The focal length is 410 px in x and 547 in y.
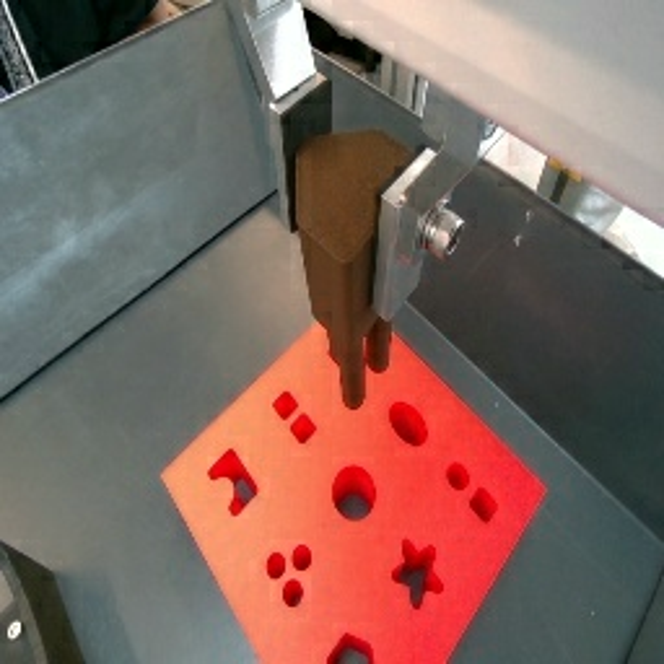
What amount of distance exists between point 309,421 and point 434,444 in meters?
0.11

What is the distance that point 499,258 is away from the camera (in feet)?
1.24

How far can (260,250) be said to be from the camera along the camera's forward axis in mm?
538

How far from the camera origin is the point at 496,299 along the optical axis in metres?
0.40

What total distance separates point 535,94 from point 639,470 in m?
0.39

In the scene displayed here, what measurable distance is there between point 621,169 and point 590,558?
382mm

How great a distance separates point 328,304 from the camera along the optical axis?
0.455 feet

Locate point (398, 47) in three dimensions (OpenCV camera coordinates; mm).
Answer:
(15, -44, 83)

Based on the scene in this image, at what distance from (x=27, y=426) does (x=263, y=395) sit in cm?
26.5

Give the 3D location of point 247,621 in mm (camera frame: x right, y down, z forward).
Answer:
(-56, 157, 291)

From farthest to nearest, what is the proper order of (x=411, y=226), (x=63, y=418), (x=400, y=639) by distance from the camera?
(x=63, y=418) > (x=400, y=639) > (x=411, y=226)

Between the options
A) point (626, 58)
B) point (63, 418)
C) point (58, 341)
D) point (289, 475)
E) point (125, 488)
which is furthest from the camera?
point (58, 341)

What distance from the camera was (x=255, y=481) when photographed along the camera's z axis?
1.116 ft

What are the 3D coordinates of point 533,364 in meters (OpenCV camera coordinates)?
(0.202, 0.024, 0.390)

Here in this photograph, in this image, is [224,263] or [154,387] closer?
[154,387]

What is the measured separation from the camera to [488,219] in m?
0.37

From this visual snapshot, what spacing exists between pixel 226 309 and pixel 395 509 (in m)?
0.27

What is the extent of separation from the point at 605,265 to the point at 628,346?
0.174 ft

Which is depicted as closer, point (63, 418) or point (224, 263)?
point (63, 418)

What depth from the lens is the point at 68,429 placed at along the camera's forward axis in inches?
16.69

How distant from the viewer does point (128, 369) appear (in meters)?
0.46

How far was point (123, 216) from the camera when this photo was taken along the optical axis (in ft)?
1.64

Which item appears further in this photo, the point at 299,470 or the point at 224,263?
the point at 224,263
